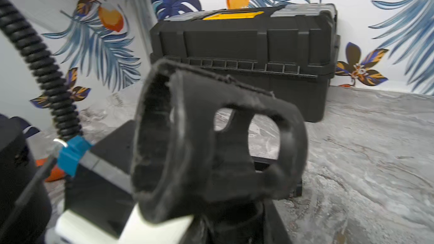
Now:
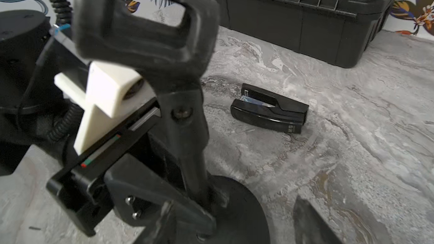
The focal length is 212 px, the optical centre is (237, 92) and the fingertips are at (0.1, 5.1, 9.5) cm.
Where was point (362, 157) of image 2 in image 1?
[365, 205]
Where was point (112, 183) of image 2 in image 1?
out of view
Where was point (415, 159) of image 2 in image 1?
[407, 195]
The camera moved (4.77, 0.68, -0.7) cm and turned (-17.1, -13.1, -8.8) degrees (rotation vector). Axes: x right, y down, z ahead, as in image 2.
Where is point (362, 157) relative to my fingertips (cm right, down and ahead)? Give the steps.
In image 1: (365, 205)
Lens distortion: small, but non-square pixels can throw off triangulation
Depth by eye ≈ 25.4 cm
Right of the camera ≈ 15.0 cm
Down from the camera ≈ 7.3 cm
From the fingertips = (right, down, depth) - fingertips = (15.0, 7.3, 25.4) - (0.1, 5.1, 9.5) = (14.9, 2.2, 15.9) cm
Between the fingers? no
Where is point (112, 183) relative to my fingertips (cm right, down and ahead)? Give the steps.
In image 1: out of view, so can't triangulate
Depth by eye ≈ 13.9 cm
Right of the camera ≈ -8.2 cm
Down from the camera ≈ 5.6 cm
From the fingertips = (right, down, depth) - fingertips = (-8.2, 5.6, 13.9) - (0.1, 5.1, 9.5) = (-8.3, 0.5, 4.4) cm
Between the fingers? no
